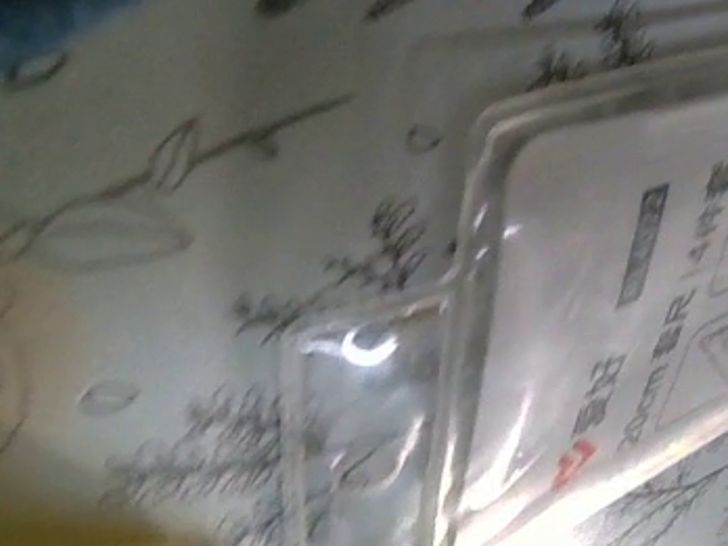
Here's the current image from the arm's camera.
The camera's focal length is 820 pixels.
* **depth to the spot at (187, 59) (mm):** 63
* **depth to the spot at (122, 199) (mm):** 66
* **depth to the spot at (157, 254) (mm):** 70
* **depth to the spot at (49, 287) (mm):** 66
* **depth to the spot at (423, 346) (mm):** 97
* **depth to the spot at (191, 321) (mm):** 76
